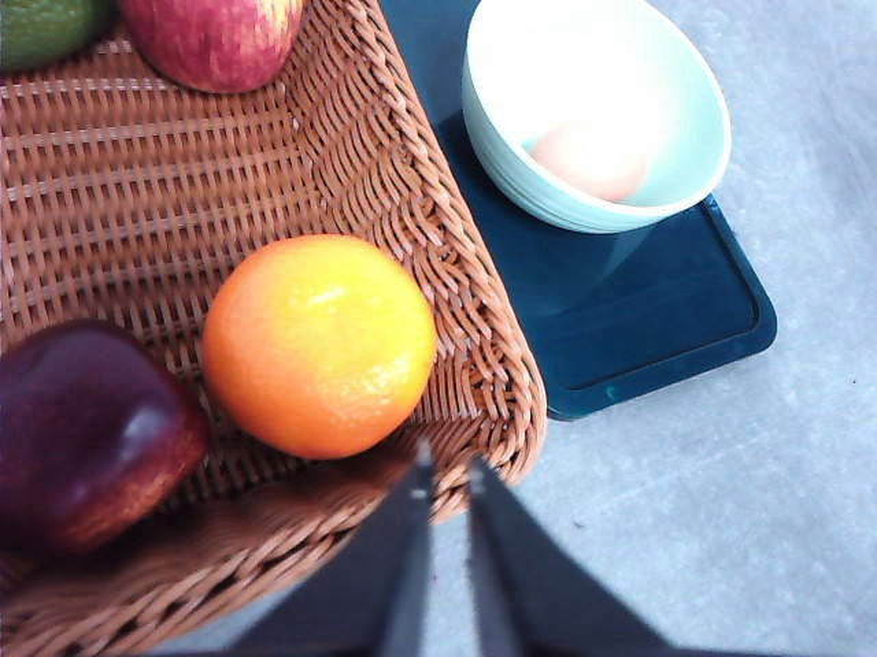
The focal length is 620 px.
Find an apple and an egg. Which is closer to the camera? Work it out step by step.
Apple: at (102, 431), depth ≈ 16.4 cm
Egg: at (598, 156), depth ≈ 34.4 cm
Comparison: 16.4 < 34.4
Answer: apple
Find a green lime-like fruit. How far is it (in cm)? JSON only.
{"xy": [41, 30], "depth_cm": 22.8}
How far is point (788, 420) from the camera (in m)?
0.333
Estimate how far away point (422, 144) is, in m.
0.242
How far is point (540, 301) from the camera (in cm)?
30.6
